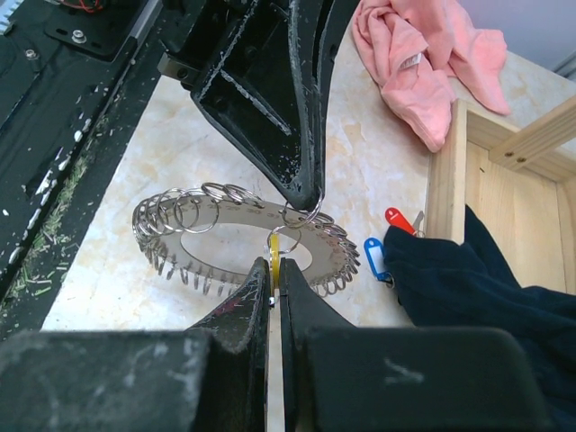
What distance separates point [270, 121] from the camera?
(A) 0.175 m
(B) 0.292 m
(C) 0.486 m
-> A
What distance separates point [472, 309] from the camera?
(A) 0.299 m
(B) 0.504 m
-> A
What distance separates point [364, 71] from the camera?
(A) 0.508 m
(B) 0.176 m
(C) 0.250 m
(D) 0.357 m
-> A
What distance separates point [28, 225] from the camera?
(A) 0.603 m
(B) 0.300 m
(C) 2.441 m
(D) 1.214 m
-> B
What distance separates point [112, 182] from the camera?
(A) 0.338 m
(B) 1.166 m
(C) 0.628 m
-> A
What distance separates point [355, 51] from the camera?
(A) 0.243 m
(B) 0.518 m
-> B
